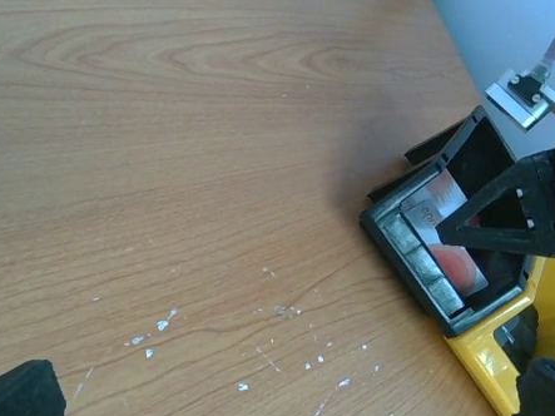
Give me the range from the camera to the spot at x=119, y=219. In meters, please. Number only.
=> 0.270
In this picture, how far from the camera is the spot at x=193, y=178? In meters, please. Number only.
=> 0.312
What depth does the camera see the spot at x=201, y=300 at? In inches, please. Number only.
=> 11.1
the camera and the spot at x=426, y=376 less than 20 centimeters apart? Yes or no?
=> no
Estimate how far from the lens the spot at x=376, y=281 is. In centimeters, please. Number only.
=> 38.5
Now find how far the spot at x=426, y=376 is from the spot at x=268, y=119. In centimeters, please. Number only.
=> 23.4
